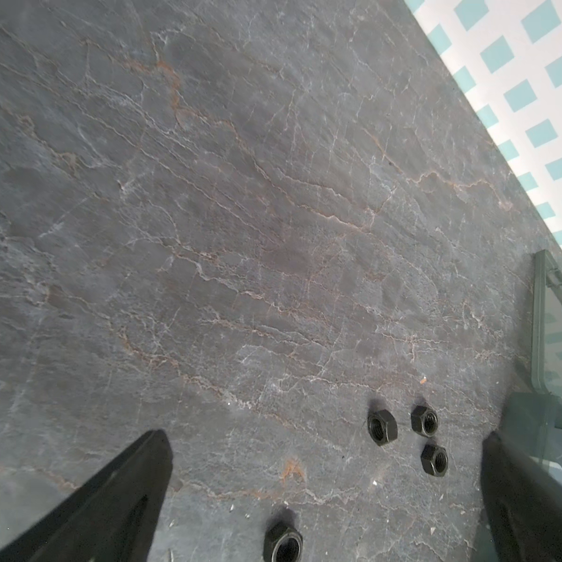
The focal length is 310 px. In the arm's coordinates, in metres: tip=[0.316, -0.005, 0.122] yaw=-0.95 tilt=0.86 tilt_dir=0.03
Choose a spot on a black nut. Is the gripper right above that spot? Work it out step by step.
Black nut: at (382, 424)
Going straight down, the gripper lands at: (213, 401)
Gap right in the picture: about 0.119 m
Gap up in the picture: about -0.024 m
Picture right, in the arm's axes = (cos(yaw), sin(yaw)) = (cos(-0.95), sin(-0.95)) = (0.582, -0.813)
Picture up, in the arm's axes = (-sin(yaw), cos(yaw)) = (0.813, 0.582)
Move = gap right * picture right + gap up * picture up = 0.119 * (0.582, -0.813) + (-0.024) * (0.813, 0.582) = (0.050, -0.111) m
Target = tip + move = (0.316, -0.005) + (0.050, -0.111) = (0.366, -0.116) m
Distance to move = sqrt(0.050^2 + (-0.111)^2) = 0.122 m
Lined up (within 0.02 m)? 0.122 >= 0.02, so no
